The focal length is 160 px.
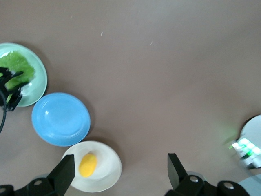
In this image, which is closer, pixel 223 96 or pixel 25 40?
pixel 25 40

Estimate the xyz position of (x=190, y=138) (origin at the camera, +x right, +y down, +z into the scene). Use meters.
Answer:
(0.225, 0.152, 0.599)

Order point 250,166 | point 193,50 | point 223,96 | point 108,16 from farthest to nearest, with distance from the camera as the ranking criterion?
point 250,166, point 223,96, point 193,50, point 108,16

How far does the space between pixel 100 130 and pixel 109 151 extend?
0.294ft

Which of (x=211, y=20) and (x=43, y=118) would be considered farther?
(x=43, y=118)

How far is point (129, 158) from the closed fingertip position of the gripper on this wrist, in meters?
0.483

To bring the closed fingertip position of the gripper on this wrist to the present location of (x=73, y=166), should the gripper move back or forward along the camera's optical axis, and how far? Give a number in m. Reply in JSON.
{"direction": "back", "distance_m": 0.018}

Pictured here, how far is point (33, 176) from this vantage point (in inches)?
24.54

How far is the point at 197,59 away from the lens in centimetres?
51.8

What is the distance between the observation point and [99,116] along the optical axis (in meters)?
0.562

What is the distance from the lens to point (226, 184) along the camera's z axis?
9.6 centimetres

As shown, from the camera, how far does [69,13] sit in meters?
0.468

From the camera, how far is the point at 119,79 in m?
0.528

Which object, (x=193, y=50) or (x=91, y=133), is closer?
(x=193, y=50)

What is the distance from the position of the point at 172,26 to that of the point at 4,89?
0.519 m

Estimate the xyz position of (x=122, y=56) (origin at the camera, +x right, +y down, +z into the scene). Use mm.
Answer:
(-30, -135, 508)

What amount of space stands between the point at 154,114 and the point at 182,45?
0.246m

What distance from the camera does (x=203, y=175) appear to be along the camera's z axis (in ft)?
2.127

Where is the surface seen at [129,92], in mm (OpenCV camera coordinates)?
(-8, -20, 542)

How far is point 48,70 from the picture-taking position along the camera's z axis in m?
0.511

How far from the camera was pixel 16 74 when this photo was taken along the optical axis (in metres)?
0.465

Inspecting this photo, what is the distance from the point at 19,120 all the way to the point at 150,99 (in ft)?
1.535

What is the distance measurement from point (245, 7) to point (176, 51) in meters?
0.243

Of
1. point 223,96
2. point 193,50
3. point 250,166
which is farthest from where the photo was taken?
point 250,166

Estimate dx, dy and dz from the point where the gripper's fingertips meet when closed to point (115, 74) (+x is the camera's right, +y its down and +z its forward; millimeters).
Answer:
(-43, -141, 359)

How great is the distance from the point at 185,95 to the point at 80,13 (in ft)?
1.403

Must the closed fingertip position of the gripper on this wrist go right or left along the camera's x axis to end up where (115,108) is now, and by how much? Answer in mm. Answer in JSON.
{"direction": "left", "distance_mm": 45}
